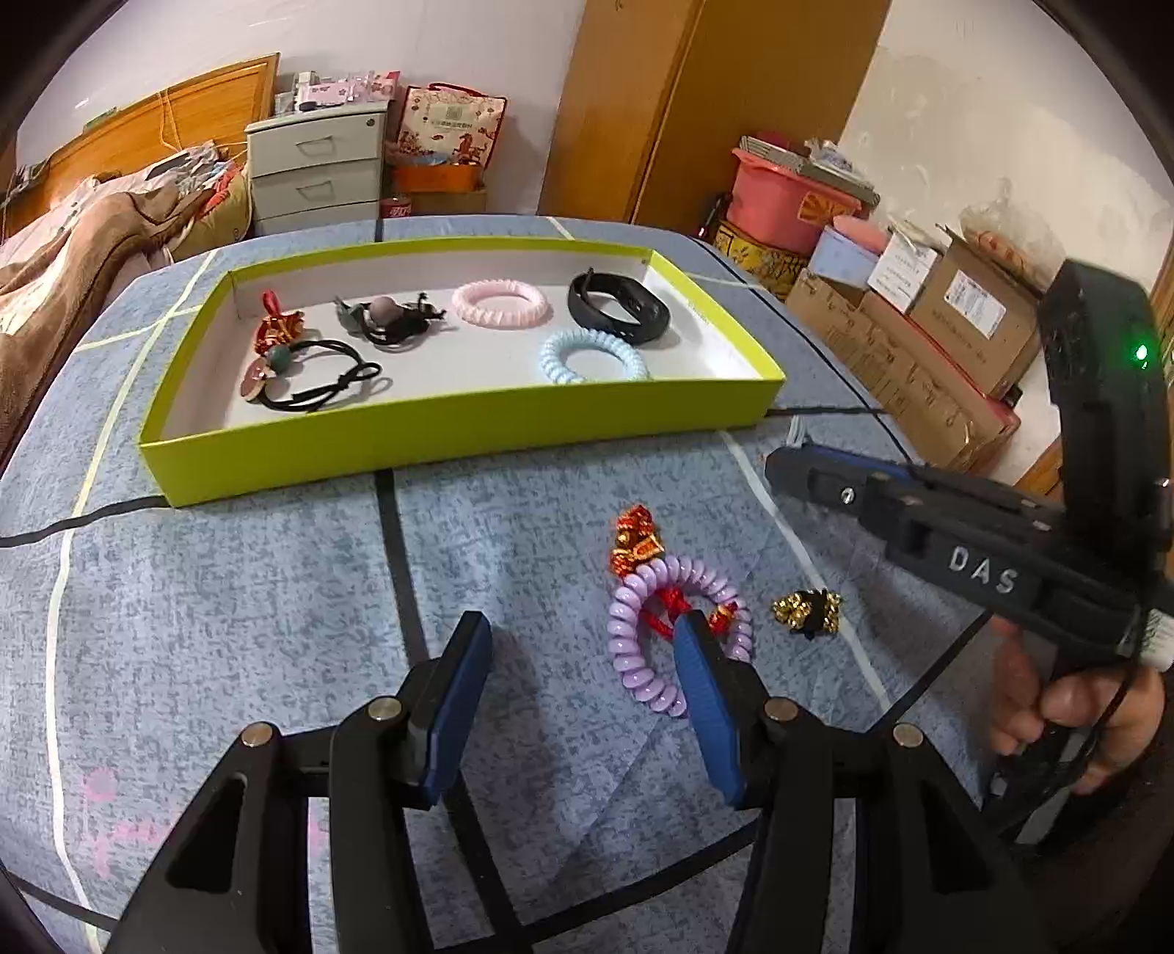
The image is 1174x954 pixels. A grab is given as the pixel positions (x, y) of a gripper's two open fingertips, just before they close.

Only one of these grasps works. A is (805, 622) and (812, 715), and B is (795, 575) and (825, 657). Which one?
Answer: B

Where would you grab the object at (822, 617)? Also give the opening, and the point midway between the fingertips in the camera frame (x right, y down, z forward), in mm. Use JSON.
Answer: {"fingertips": [[801, 567], [812, 664]], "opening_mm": 41, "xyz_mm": [86, 41, 152]}

